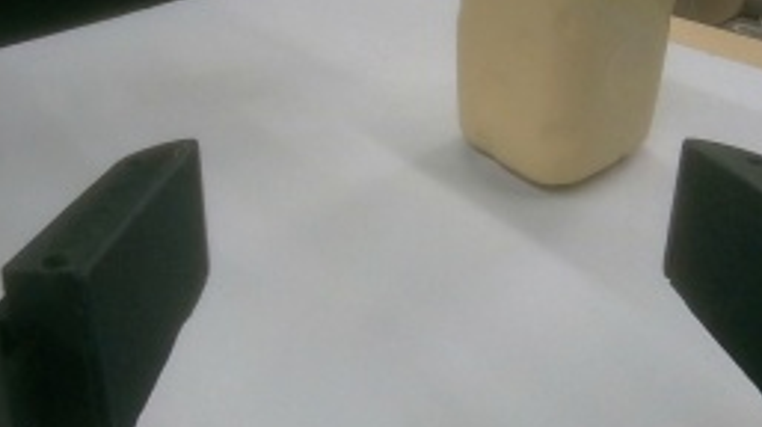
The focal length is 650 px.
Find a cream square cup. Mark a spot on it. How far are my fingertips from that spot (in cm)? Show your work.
Where the fingertips would meet: pixel (429, 170), depth ≈ 11.2 cm
Cream square cup: pixel (561, 34), depth ≈ 27.5 cm
Forward = object depth − fingertip depth = 27.5 − 11.2 = 16.3 cm
Right of the fingertips ≈ 6.9 cm
Down from the fingertips ≈ -4.9 cm
Total distance = √(forward² + right² + down²) = √(16.3² + 6.9² + (-4.9)²) = 18.4 cm
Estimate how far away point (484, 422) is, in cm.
21.8
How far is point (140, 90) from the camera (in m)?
0.443
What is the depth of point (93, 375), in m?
0.068
